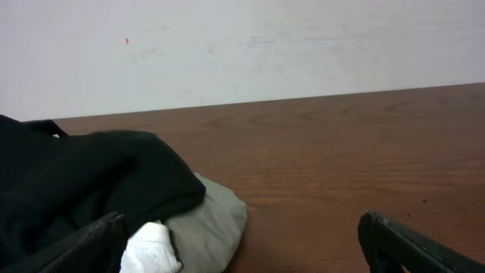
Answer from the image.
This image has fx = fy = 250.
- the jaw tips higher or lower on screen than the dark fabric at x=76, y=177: lower
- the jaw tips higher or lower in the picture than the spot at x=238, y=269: higher
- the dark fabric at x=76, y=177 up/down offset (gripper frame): 3 centimeters down
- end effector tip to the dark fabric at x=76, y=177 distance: 15 centimeters
